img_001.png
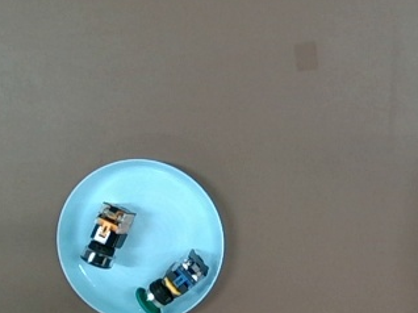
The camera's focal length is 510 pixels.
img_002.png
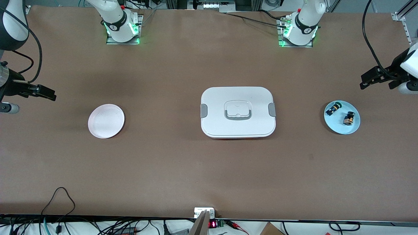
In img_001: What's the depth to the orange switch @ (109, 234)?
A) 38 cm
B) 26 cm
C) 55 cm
C
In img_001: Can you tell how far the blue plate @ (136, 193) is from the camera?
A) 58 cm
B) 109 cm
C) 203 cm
A
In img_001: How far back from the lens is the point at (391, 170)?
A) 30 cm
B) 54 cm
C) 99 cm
B
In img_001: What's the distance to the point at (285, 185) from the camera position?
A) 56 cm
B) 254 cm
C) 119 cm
A
